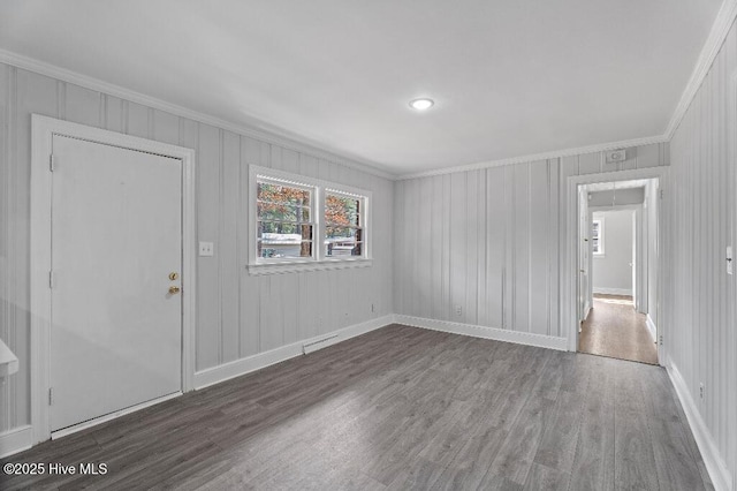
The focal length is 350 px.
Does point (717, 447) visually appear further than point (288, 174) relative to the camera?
No

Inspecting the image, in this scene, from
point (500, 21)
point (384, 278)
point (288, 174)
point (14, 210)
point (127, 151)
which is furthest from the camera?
point (384, 278)

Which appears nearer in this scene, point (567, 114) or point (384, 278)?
point (567, 114)

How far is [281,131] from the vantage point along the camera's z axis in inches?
144

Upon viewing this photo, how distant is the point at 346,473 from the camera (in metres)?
2.02

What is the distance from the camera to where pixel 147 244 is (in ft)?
9.29

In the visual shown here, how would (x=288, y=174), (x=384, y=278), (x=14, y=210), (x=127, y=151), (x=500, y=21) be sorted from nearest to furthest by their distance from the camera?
(x=500, y=21) < (x=14, y=210) < (x=127, y=151) < (x=288, y=174) < (x=384, y=278)

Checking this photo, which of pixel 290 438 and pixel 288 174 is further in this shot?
pixel 288 174

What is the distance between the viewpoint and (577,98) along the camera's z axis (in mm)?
2822

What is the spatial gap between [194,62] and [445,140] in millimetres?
2590

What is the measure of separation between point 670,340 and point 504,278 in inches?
71.0

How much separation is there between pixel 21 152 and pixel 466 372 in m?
4.01

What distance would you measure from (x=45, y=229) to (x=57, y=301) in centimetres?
49

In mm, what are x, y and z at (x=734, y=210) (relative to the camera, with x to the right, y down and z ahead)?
(1803, -173, 1717)

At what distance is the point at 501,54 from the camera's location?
2172 mm

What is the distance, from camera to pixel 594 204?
7.82m

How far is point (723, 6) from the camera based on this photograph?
1.73 m

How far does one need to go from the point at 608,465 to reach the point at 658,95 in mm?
2738

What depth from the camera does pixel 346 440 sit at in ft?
7.73

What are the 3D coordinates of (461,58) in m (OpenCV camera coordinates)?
(0.59, -1.19, 2.22)

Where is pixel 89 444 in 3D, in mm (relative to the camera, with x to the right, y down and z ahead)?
(-1845, 1312, 2301)

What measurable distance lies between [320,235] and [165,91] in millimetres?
2272

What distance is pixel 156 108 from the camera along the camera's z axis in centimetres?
290
